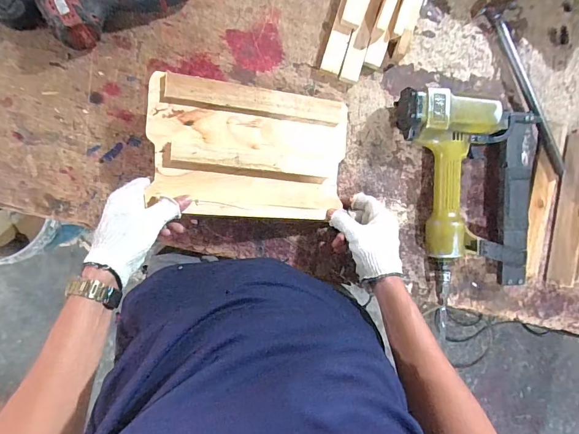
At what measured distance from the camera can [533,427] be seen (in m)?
1.37

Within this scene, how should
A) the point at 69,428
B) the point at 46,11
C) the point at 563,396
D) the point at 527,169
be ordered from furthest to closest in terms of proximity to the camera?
the point at 563,396 → the point at 527,169 → the point at 46,11 → the point at 69,428

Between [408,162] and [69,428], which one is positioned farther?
[408,162]

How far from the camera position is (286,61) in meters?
0.57

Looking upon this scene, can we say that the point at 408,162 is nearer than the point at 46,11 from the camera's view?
No

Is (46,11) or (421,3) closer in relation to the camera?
(46,11)

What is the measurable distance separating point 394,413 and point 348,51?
491 millimetres

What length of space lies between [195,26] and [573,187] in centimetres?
65.3

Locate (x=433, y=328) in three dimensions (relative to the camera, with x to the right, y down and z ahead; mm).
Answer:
(538, 417, 1384)

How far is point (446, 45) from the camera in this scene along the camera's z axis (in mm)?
604

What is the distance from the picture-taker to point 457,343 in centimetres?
136.5

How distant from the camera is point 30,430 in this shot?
33.0 cm

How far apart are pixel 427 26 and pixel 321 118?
0.787ft

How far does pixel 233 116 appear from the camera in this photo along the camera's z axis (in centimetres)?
51.9

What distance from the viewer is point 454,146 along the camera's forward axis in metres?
0.56

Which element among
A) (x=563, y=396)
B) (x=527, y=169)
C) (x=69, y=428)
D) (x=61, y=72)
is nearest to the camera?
(x=69, y=428)

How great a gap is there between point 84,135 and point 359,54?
16.75 inches

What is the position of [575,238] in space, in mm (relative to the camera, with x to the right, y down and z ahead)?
(463, 35, 602)

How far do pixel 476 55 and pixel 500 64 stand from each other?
43 mm

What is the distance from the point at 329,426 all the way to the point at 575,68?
0.71 m

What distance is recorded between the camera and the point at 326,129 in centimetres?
56.5

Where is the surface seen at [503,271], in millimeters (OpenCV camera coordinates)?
(334, 86, 579)

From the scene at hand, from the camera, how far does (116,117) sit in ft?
1.78
